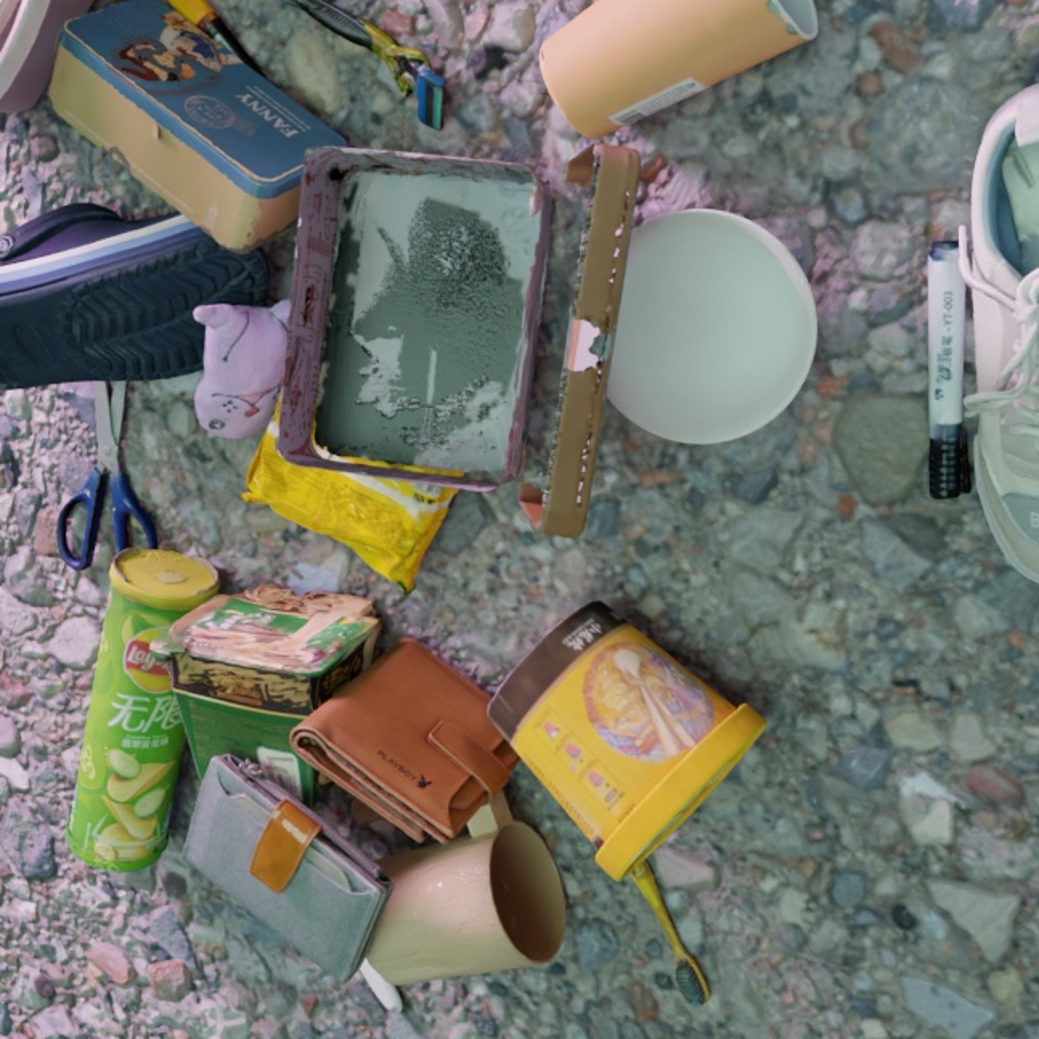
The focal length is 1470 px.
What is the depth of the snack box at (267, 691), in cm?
91.0
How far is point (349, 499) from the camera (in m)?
0.87
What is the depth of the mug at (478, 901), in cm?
90.1
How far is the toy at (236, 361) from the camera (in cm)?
89.4
